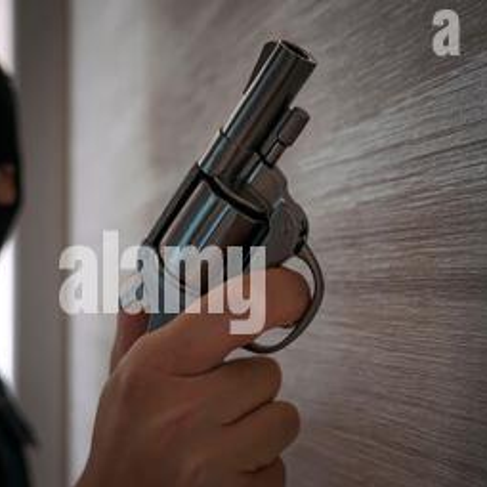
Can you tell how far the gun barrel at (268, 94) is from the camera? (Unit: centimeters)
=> 39.4
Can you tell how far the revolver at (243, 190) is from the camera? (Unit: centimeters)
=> 41.1
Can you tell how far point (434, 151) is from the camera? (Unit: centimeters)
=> 41.9
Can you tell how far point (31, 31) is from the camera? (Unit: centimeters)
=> 61.2
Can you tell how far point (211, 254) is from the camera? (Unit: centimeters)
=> 41.5
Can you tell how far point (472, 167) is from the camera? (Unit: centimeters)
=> 40.1
